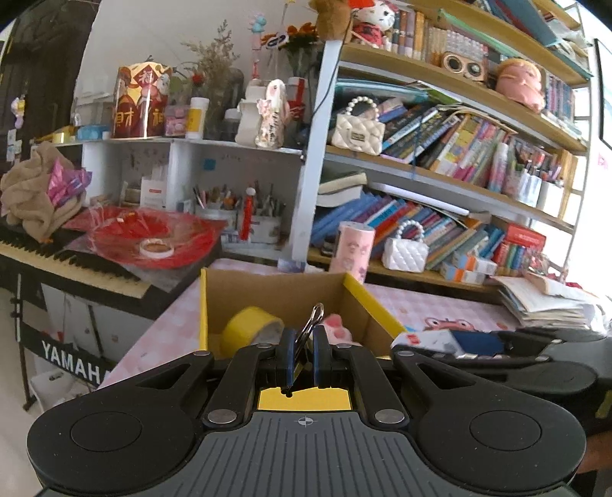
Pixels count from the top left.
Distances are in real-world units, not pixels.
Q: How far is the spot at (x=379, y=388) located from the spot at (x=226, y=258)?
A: about 0.73 m
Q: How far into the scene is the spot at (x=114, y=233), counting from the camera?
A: about 0.59 m
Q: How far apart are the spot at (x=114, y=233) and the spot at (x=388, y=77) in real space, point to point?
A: about 0.85 m
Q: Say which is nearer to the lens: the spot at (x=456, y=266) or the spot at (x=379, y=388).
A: the spot at (x=379, y=388)
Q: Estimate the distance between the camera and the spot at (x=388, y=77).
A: about 0.67 m
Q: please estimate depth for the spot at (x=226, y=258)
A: about 0.75 m
